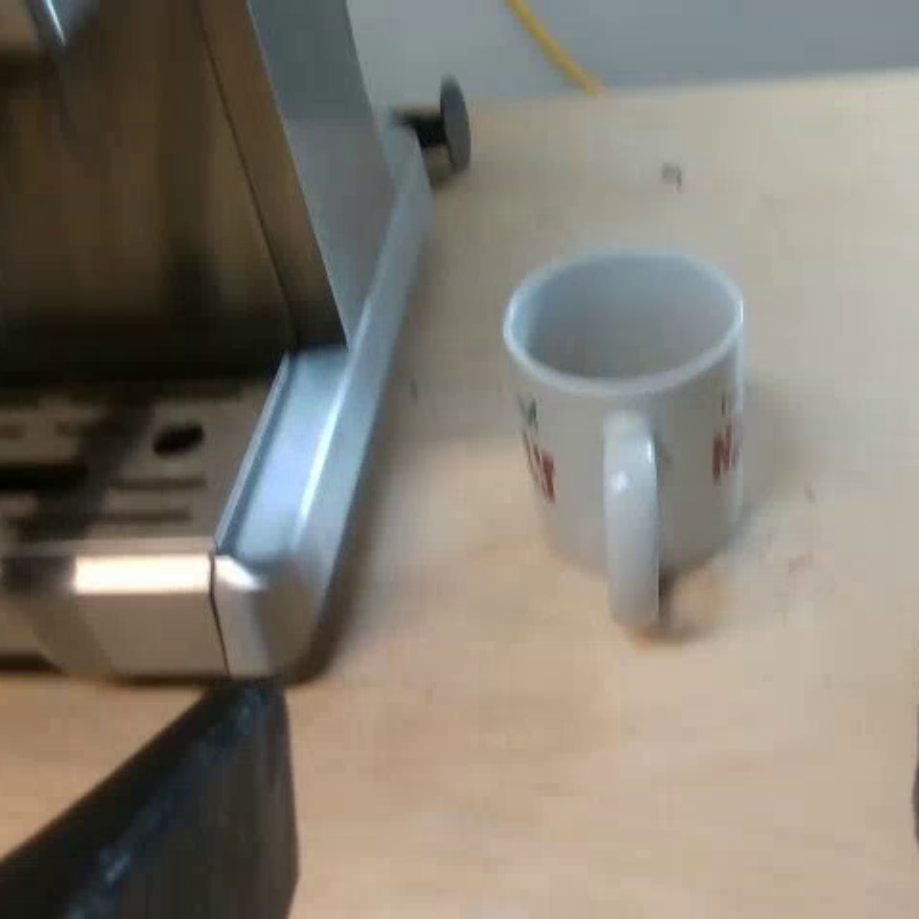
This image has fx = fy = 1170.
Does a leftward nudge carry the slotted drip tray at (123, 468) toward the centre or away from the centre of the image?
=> away from the centre
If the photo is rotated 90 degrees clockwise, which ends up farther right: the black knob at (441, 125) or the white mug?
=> the black knob
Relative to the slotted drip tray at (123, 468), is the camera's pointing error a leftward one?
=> no
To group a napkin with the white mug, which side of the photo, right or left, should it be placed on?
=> right
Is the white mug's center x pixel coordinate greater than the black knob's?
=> yes
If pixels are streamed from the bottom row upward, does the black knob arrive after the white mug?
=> yes
